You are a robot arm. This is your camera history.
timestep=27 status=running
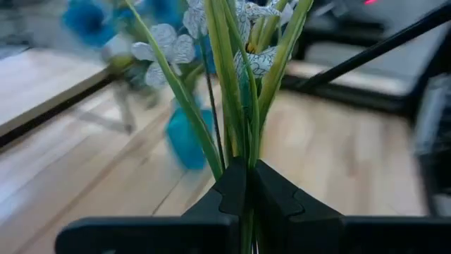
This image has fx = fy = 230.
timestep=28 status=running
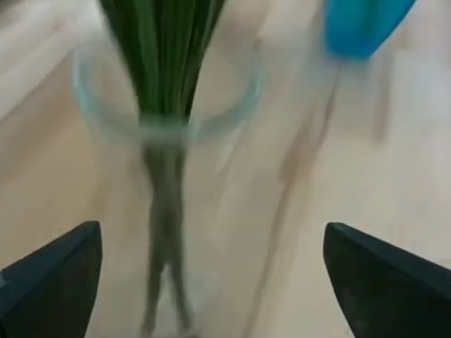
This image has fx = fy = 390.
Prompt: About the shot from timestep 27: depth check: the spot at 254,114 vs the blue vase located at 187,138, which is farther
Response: blue vase located at 187,138

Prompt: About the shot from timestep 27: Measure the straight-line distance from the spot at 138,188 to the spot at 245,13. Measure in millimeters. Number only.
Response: 376

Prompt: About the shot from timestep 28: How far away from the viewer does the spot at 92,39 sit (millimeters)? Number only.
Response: 408

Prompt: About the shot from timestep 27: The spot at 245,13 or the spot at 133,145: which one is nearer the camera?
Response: spot at 245,13

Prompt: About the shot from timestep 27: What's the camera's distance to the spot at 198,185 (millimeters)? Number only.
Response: 422

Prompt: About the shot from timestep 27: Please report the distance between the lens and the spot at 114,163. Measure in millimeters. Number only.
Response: 442

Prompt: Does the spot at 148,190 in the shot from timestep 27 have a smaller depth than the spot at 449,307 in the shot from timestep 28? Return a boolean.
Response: False

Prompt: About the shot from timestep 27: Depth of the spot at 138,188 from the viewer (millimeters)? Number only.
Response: 406

